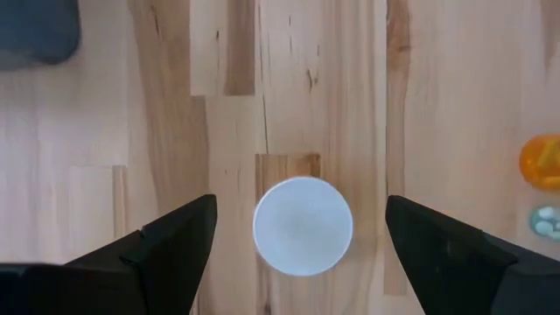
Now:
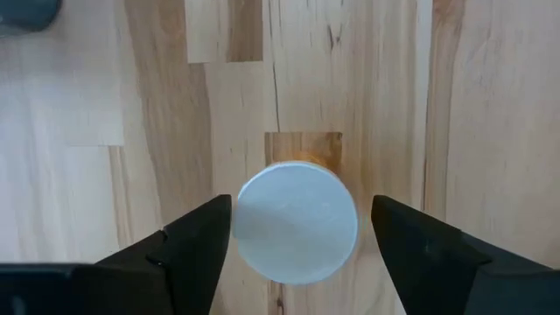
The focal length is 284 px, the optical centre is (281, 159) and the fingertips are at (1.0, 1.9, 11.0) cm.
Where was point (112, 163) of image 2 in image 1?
[114, 181]
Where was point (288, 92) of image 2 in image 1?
[275, 121]
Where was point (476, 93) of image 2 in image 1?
[422, 126]
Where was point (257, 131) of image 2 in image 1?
[249, 154]
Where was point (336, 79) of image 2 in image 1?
[314, 112]
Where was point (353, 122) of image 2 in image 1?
[328, 146]
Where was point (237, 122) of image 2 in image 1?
[232, 145]
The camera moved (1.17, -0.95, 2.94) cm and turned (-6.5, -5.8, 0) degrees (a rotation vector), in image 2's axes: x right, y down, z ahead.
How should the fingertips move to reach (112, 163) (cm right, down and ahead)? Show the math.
Same point in image 1: (114, 181)
Lens distortion: small
Corrected for the turn = (114, 181) rotated by (6.5, 5.8, 0) degrees = (151, 148)
Disparity in x = 151 - 112 = 39 px
Pixels from centre = 151 - 281 = -130 px
Depth = (focal length * move right - pixels from centre * move ahead) / disparity = (284 * 1.17 - (-130) * 2.94) / 39 = (332.28 - (-382.2)) / 39 = 714.48 / 39 = 18.3 cm
Right of the camera = (x - centre x) * depth / focal length = (112 - 281) * 18.3 / 284 = -10.9 cm
Down from the camera = (y - centre y) * depth / focal length = (163 - 159) * 18.3 / 284 = 0.3 cm
From the fingertips = (right, down, depth) - fingertips = (-10.9, 0.3, 18.3) - (1.0, 1.9, 11.0) = (-11.9, -1.6, 7.3) cm
Would closing now pinch that exact spot? no
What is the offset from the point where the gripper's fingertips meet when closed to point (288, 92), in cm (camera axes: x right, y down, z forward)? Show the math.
Same point in image 1: (275, 121)
Lens distortion: small
Corrected for the turn = (275, 121) rotated by (6.5, 5.8, 0) degrees = (304, 87)
Disparity in x = 304 - 288 = 16 px
Pixels from centre = 304 - 281 = 23 px
Depth = (focal length * move right - pixels from centre * move ahead) / disparity = (284 * 1.17 - 23 * 2.94) / 16 = (332.28 - 67.62) / 16 = 264.66 / 16 = 16.5 cm
Right of the camera = (x - centre x) * depth / focal length = (288 - 281) * 16.5 / 284 = 0.4 cm
Down from the camera = (y - centre y) * depth / focal length = (92 - 159) * 16.5 / 284 = -3.9 cm
From the fingertips = (right, down, depth) - fingertips = (0.4, -3.9, 16.5) - (1.0, 1.9, 11.0) = (-0.6, -5.8, 5.5) cm
Would closing now pinch that exact spot? no
